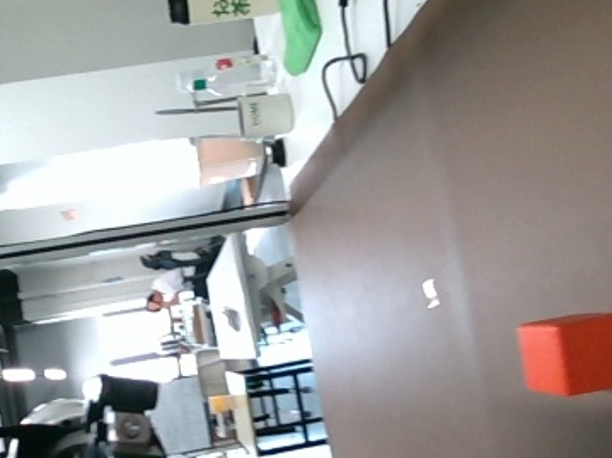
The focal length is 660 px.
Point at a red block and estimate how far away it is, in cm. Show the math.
Location: (575, 354)
Endpoints: (570, 317), (580, 391)
Size in the image = √((580 − 570)² + (391 − 317)²) = 75 px
Real size ≈ 5.0 cm
Distance from the camera = focal length × real size ÷ size in the image = 660 × 5.0 ÷ 75 = 44.0 cm
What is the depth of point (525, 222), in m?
0.54
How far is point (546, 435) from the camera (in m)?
0.55
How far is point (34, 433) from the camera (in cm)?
39.6
